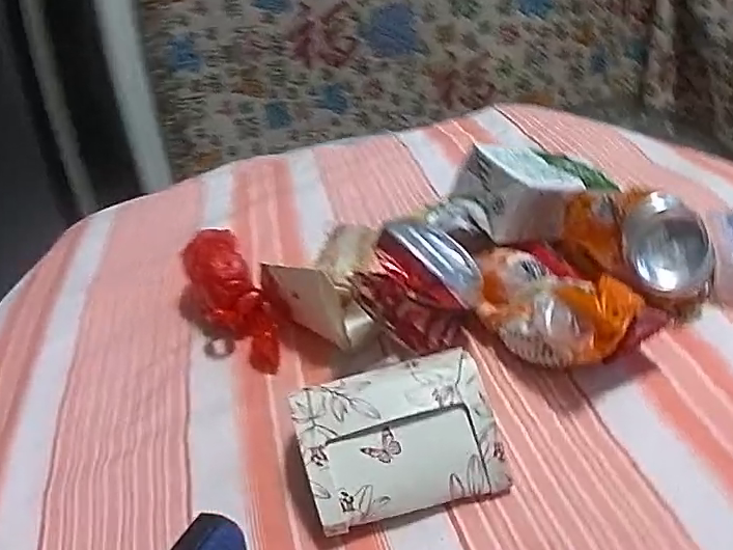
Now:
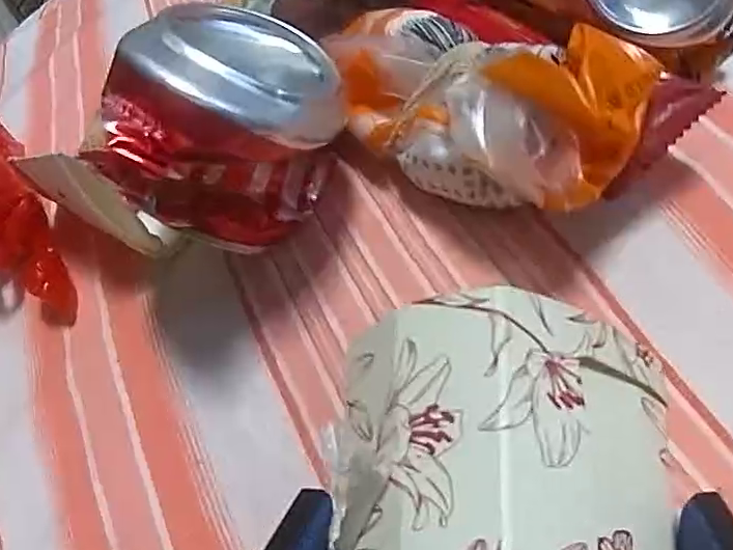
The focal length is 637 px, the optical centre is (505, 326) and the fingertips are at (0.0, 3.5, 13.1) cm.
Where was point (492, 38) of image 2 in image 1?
[561, 275]
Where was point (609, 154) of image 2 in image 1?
[607, 338]
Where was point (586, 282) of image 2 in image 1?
[588, 409]
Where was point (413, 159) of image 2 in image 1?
[508, 331]
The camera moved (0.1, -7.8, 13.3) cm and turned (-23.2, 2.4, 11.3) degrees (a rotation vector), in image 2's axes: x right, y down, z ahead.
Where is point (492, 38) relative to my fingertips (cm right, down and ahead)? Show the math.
Match in image 1: (561, 275)
Lens distortion: too large to triangulate
Depth by eye: about 16.9 cm
Right of the camera: about -0.4 cm
Down from the camera: about -8.2 cm
Offset = (right, down, depth) - fingertips = (-0.4, -8.2, 16.9) - (0.0, 3.5, 13.1) = (-0.4, -11.7, 3.8) cm
Would closing now pinch that exact spot? no
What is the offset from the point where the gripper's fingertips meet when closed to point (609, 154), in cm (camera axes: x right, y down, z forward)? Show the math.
Match in image 1: (607, 338)
Lens distortion: too large to triangulate
Depth by eye: about 13.7 cm
Right of the camera = (x - centre x) * depth / focal length = (609 - 505) * 13.7 / 637 = 2.2 cm
Down from the camera = (y - centre y) * depth / focal length = (154 - 326) * 13.7 / 637 = -3.7 cm
Offset = (right, down, depth) - fingertips = (2.2, -3.7, 13.7) - (0.0, 3.5, 13.1) = (2.2, -7.2, 0.6) cm
Would closing now pinch that exact spot? no
